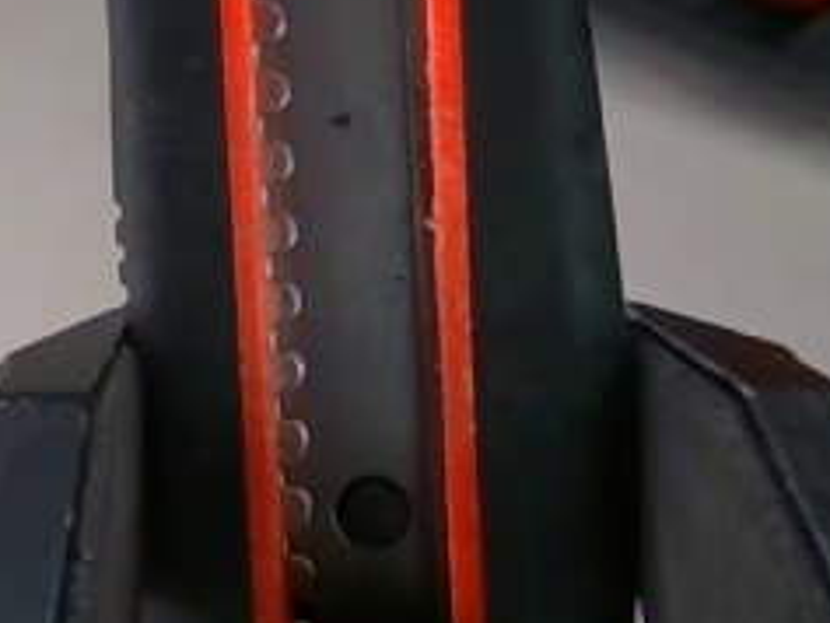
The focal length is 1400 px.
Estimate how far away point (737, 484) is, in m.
0.07
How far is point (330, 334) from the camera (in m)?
0.09
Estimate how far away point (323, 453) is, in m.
0.09
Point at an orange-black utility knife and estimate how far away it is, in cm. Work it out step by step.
Position in the image: (362, 173)
Edge pixels: (128, 257), (614, 253)
Size in the image = sqrt((614 - 128)^2 + (257 - 253)^2) = 486 px
Physical size: about 3.3 cm
Depth = focal length * physical size / size in the image = 1400 * 3.3 / 486 = 9.5 cm
